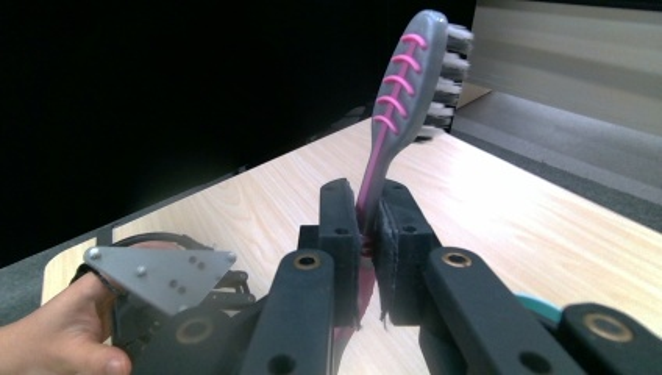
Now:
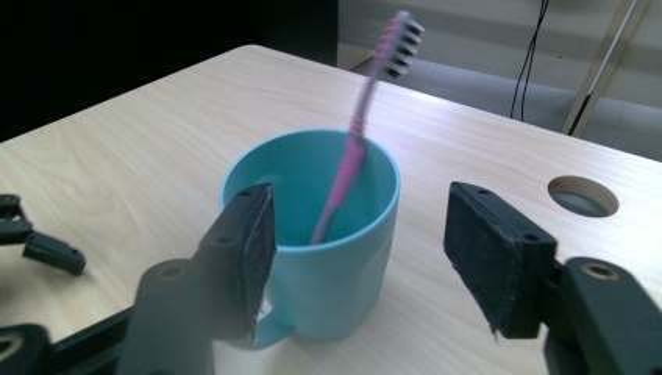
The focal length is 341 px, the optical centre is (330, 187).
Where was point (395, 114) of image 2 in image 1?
[552, 220]
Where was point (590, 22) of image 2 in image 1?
out of view
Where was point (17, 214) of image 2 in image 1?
[243, 289]
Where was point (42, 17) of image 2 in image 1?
[218, 67]
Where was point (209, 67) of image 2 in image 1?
[358, 133]
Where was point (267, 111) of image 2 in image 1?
[418, 194]
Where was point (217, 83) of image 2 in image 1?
[367, 153]
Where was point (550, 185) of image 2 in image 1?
out of view
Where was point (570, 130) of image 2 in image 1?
out of view
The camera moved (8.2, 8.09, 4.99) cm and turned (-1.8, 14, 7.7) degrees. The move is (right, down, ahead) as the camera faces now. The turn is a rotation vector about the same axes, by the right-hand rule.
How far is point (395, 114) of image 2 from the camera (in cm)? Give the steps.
Match in image 1: (552, 220)
Lens distortion: small
Without the rotation = (552, 220) rotated by (1.8, -14, -7.7) degrees = (449, 185)
Shift in y = 185 - 114 = 71 px
Pixels from centre = 185 - 187 = -2 px
Depth = (focal length * move down - pixels from centre * move ahead) / shift = (341 * 8.09 - (-2) * 4.99) / 71 = (2758.69 - (-9.98)) / 71 = 2768.67 / 71 = 39.0 cm
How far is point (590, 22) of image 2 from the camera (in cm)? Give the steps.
Match in image 1: out of view, so can't triangulate
Depth ≈ 107.1 cm
